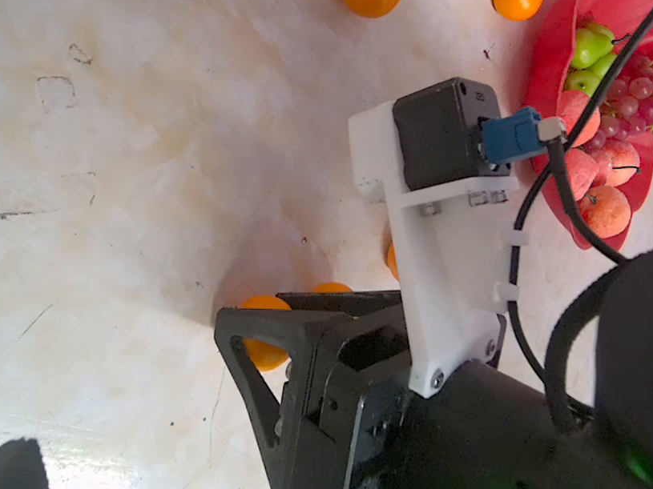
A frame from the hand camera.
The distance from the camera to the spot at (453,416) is 0.176 m.
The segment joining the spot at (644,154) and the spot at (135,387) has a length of 0.516 m.
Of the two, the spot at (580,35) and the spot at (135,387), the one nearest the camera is the spot at (135,387).
